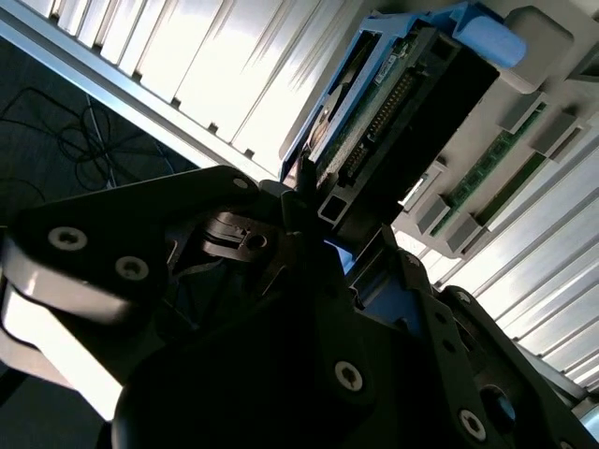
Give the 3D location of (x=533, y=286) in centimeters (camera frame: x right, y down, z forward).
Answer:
(24.4, 6.6, 38.1)

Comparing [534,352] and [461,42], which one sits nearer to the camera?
[461,42]

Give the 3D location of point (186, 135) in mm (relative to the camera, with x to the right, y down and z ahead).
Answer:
(-104, -82, 344)

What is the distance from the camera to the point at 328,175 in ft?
0.475

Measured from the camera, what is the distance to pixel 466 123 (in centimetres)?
31.0

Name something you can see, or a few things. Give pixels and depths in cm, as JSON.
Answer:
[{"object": "disk", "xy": [393, 104], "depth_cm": 12.5}]

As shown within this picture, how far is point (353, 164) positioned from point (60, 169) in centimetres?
139.0

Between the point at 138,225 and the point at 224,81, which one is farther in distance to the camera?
the point at 224,81

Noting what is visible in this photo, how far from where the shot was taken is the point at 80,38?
1.019 feet

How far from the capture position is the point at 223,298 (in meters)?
1.373

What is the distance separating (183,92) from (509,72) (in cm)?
25.6

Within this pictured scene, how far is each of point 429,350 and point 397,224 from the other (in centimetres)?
27.9

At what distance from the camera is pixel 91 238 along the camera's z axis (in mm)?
72

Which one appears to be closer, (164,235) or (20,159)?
(164,235)

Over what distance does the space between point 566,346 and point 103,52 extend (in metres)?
0.556

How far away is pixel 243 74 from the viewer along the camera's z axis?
0.313 m

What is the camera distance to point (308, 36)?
296 mm

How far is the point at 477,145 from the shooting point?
12.48 inches
